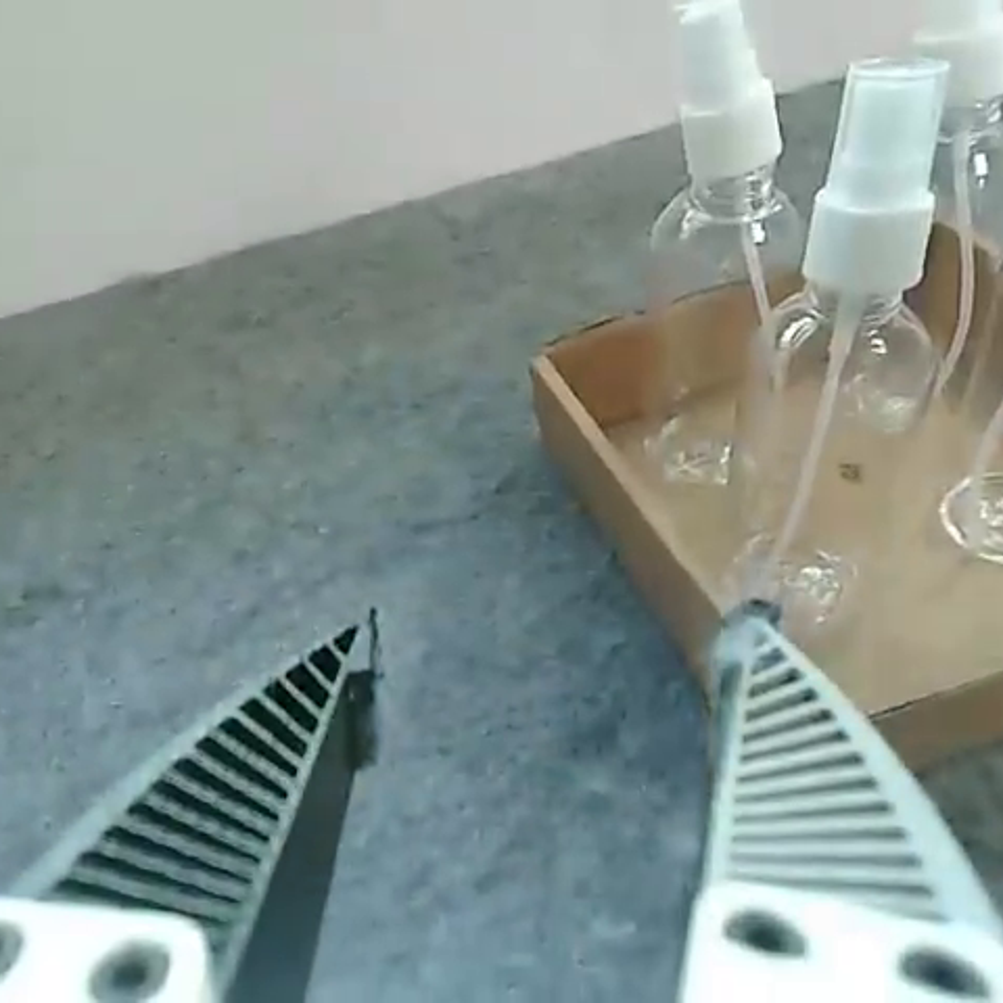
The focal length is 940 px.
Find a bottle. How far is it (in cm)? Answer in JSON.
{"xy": [836, 391], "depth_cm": 20.9}
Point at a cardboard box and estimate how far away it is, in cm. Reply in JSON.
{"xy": [953, 657], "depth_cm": 25.2}
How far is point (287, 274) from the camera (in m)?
0.443
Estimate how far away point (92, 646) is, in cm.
30.5
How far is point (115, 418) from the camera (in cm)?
38.8
